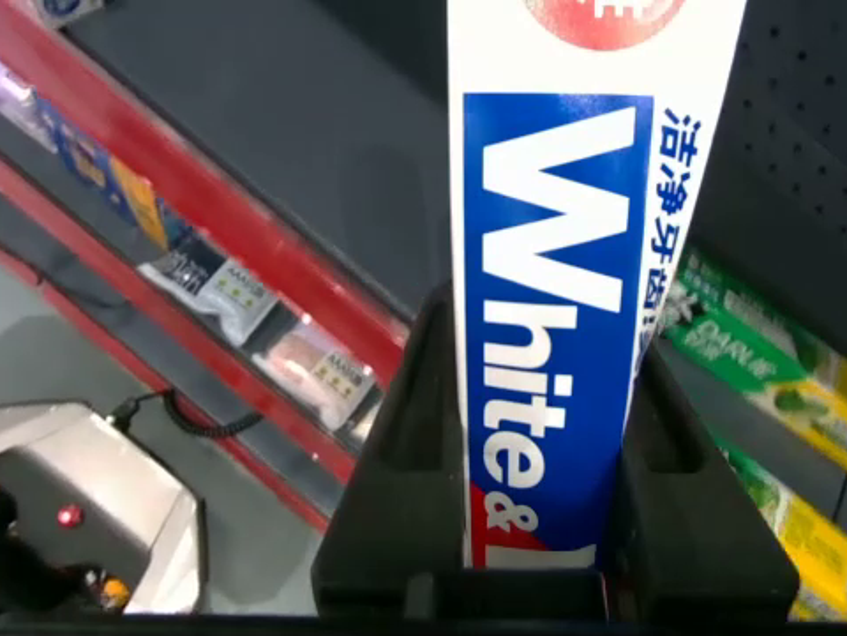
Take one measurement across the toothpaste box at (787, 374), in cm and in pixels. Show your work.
Physical size ≈ 5.5 cm
Edges: (762, 408), (815, 337)
Apparent size = √((815 - 762)² + (408 - 337)²) = 89 px
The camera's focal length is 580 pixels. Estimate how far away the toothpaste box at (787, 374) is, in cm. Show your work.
Depth = focal length · physical size / apparent size = 580 · 5.5 / 89 = 35.8 cm
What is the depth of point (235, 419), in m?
1.042
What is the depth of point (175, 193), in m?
0.343
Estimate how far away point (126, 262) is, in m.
0.696
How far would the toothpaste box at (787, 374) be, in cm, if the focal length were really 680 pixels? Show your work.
Depth = focal length · physical size / apparent size = 680 · 5.5 / 89 = 42.0 cm
